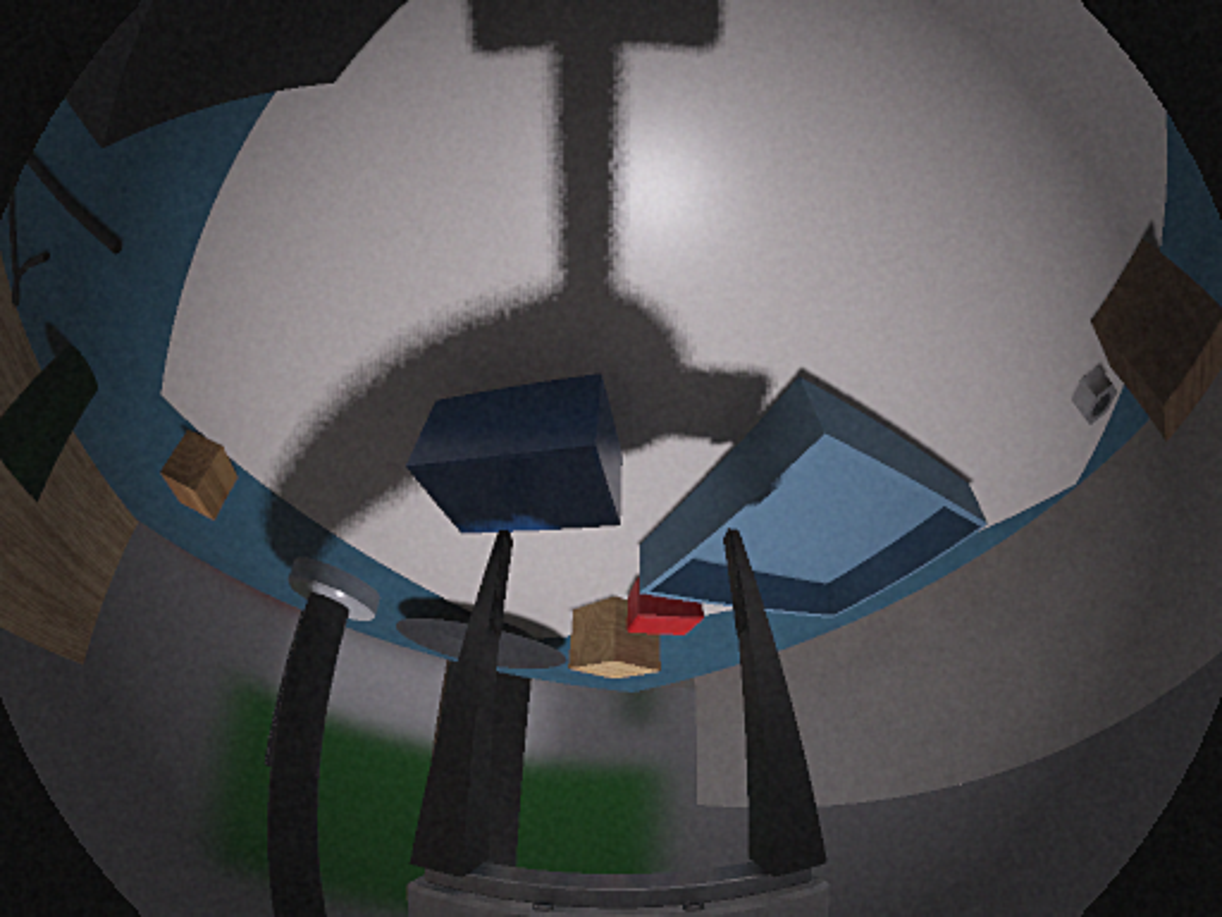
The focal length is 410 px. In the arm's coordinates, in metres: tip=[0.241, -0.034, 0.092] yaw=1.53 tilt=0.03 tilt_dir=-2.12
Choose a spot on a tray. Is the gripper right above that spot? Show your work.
Tray: at (815, 517)
Spot straight below the gripper: (618, 518)
Error right in the image ≈ 0.096 m
Error up in the image ≈ -0.045 m
Image right, in the arm's axes = (cos(yaw), sin(yaw)) = (cos(1.53), sin(1.53)) = (0.041, 0.999)
Image up, in the arm's axes = (-sin(yaw), cos(yaw)) = (-0.999, 0.041)
Move = error right * image right + error up * image up = 0.096 * (0.041, 0.999) + (-0.045) * (-0.999, 0.041) = (0.049, 0.094) m
New position = tip + move = (0.241, -0.034) + (0.049, 0.094) = (0.290, 0.060) m
Distance to move = sqrt(0.049^2 + 0.094^2) = 0.106 m
Lined up (within 0.02 m)? 0.106 >= 0.02, so no
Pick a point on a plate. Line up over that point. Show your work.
Plate: at (452, 643)
Spot straight below the gripper: (618, 518)
Error right in the image ≈ -0.176 m
Error up in the image ≈ -0.299 m
Image right, in the arm's axes = (cos(yaw), sin(yaw)) = (cos(1.53), sin(1.53)) = (0.041, 0.999)
Image up, in the arm's axes = (-sin(yaw), cos(yaw)) = (-0.999, 0.041)
Move = error right * image right + error up * image up = -0.176 * (0.041, 0.999) + (-0.299) * (-0.999, 0.041) = (0.291, -0.188) m
New position = tip + move = (0.241, -0.034) + (0.291, -0.188) = (0.532, -0.222) m
Distance to move = sqrt(0.291^2 + (-0.188)^2) = 0.346 m
Lined up before the move (within 0.02 m)? 0.346 >= 0.02, so no
